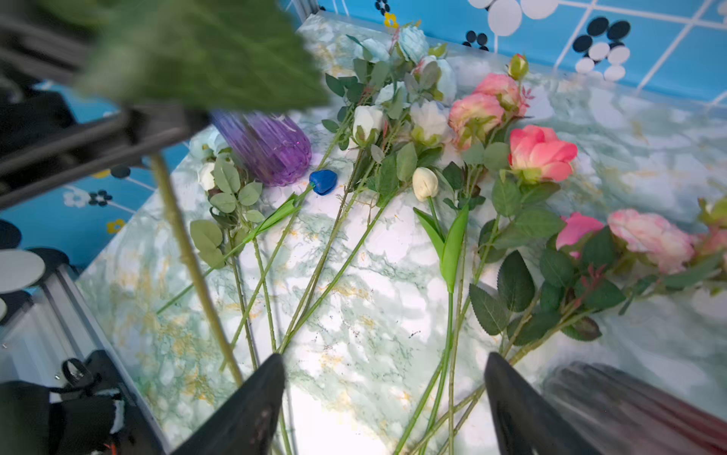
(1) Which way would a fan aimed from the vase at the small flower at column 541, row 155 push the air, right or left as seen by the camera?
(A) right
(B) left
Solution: (A) right
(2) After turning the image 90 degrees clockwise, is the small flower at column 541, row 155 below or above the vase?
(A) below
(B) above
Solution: (A) below
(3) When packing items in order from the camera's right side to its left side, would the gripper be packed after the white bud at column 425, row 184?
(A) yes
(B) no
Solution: (A) yes
